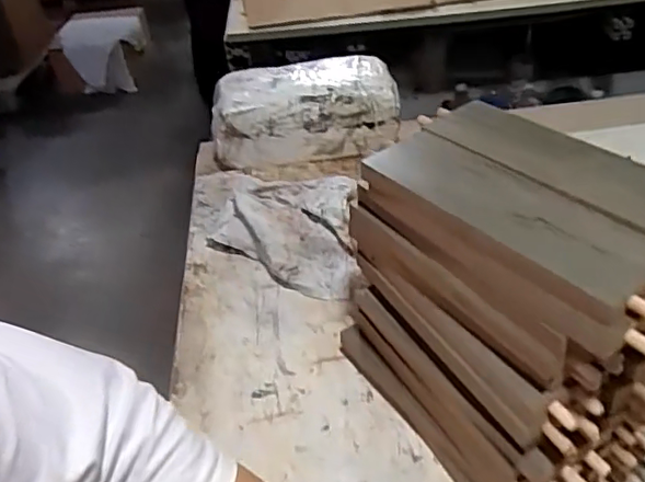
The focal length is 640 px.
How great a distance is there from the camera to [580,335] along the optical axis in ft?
1.162

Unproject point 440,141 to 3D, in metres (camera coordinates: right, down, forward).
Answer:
(0.089, -0.075, 0.482)

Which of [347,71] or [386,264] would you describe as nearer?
[386,264]

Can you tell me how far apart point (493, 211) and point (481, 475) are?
199 mm

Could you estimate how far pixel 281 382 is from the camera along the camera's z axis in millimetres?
590

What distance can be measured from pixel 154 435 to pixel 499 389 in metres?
0.218

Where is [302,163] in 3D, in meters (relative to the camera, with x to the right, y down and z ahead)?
(-0.028, -0.111, 0.918)

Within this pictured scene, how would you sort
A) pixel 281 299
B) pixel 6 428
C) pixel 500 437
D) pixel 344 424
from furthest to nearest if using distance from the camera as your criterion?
pixel 281 299 → pixel 344 424 → pixel 500 437 → pixel 6 428

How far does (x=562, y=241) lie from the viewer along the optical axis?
0.377m

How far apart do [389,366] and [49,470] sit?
34.0 cm

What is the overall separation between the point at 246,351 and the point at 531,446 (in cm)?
30.7

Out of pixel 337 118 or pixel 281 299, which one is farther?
pixel 337 118

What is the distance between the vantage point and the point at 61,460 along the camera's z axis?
0.859ft

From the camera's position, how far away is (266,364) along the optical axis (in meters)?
0.610

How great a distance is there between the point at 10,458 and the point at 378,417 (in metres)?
0.354

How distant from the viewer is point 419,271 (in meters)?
0.455

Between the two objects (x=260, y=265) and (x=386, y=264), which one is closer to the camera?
(x=386, y=264)

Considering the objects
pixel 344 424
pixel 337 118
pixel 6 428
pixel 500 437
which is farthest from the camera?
pixel 337 118

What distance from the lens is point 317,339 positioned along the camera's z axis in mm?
638

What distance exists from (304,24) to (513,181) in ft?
4.024

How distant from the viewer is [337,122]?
0.895m

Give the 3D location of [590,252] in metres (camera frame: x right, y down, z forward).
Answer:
(0.153, 0.007, 0.365)

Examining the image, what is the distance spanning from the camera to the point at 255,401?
1.885 feet
